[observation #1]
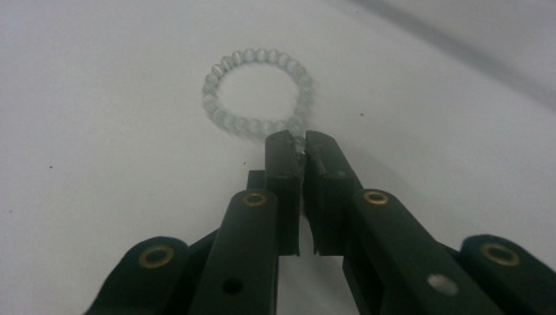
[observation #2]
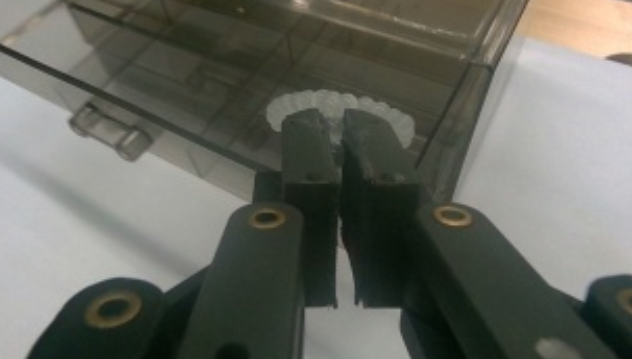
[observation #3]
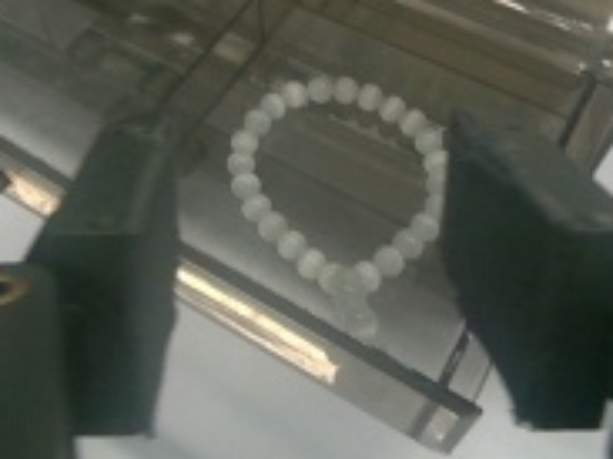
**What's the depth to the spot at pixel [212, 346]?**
215 mm

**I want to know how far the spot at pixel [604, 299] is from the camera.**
80 mm

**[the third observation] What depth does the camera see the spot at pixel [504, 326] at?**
91 mm

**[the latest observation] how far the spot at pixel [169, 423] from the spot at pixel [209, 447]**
13 mm

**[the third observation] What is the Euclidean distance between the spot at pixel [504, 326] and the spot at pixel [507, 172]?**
19 mm

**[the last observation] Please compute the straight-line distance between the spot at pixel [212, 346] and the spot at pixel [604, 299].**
149 mm

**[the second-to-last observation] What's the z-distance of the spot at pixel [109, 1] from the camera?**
237 mm

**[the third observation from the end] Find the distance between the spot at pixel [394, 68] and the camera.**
129 mm

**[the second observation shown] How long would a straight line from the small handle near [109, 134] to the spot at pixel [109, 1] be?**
117 mm

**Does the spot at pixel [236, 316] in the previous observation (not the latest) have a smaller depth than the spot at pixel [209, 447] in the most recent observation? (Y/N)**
Y

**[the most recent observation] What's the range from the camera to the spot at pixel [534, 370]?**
85 mm

